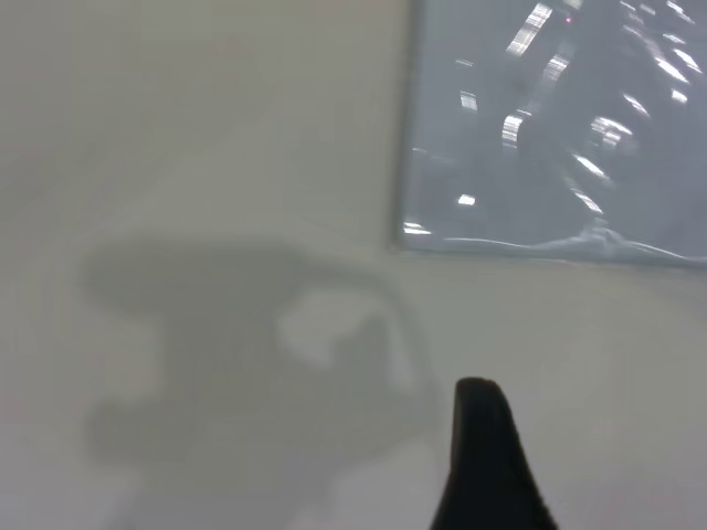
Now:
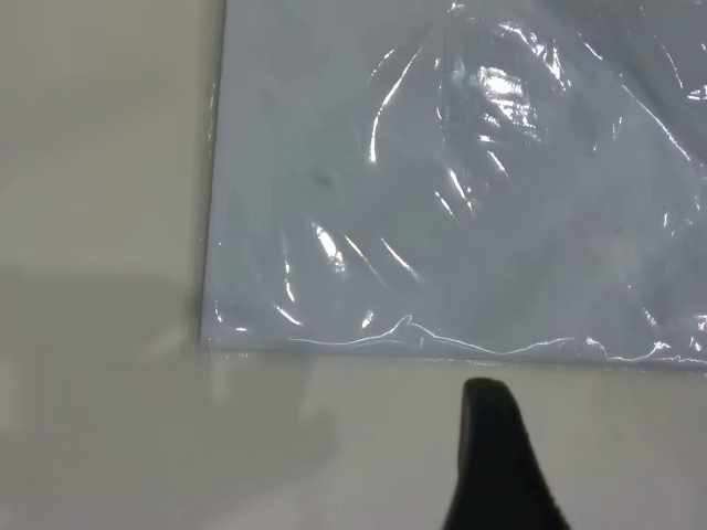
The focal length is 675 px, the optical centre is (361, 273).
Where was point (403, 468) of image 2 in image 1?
[569, 403]
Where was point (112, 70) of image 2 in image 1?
[273, 27]
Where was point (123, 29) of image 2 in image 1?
out of view
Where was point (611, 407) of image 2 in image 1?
out of view
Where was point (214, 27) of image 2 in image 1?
out of view
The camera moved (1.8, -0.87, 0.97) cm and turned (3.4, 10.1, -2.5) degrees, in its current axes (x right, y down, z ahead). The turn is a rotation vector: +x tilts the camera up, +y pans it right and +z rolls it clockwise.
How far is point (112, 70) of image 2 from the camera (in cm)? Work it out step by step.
In image 1: (273, 27)
Lens distortion: small
Corrected for the turn = (273, 27) rotated by (-3.4, -10.1, 2.5) degrees = (161, 57)
Parallax in x = 161 - 112 = 49 px
Pixels from centre = 161 - 361 = -200 px
Depth = (focal length * move right - pixels from centre * move ahead) / parallax = (675 * 1.8 - (-200) * 0.97) / 49 = (1215 - (-194)) / 49 = 1409 / 49 = 28.8 cm
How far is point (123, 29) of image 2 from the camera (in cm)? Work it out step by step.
In image 1: out of view, so can't triangulate
Depth by eye ~ 30.0 cm
